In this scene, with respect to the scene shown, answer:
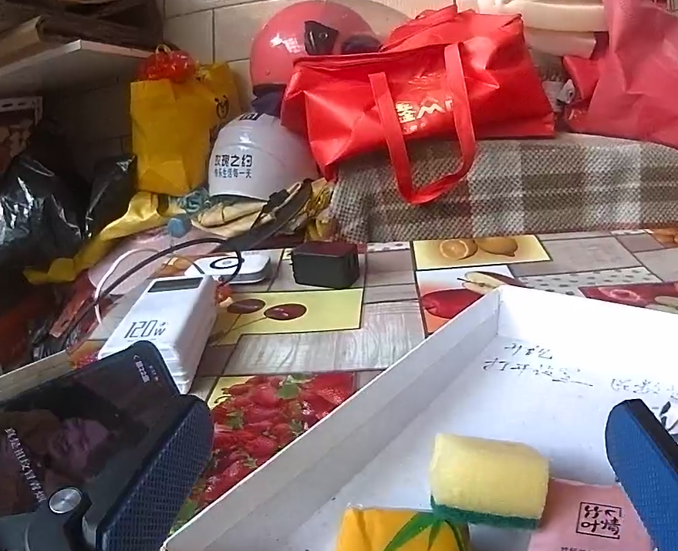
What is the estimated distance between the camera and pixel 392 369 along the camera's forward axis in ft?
0.841

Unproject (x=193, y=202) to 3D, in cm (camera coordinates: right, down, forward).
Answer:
(-27.3, -13.4, 85.3)

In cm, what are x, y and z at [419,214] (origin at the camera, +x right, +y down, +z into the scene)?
(12.1, -9.4, 71.2)

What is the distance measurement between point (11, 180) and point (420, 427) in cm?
93.4

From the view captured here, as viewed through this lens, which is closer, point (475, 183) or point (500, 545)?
point (500, 545)

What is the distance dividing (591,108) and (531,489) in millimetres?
729

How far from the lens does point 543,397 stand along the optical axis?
270 millimetres

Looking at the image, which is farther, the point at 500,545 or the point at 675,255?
the point at 675,255

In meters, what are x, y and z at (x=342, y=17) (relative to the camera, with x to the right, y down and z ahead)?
(-0.008, -0.466, 0.774)

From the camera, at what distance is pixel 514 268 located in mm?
493

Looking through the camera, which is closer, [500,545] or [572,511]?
[572,511]

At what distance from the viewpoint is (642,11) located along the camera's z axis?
0.547 metres

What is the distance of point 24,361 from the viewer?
888mm

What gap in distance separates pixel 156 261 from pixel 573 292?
0.641 metres

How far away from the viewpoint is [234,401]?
312 mm

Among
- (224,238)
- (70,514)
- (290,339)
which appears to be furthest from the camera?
(224,238)

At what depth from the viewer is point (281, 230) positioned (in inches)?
31.47

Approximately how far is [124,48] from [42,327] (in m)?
0.614

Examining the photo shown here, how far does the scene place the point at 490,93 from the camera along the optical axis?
618mm

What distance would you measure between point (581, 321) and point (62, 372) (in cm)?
33.4

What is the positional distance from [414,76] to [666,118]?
15.82 inches

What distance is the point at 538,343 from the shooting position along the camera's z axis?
1.094 feet

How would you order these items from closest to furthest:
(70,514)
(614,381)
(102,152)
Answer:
(70,514) < (614,381) < (102,152)
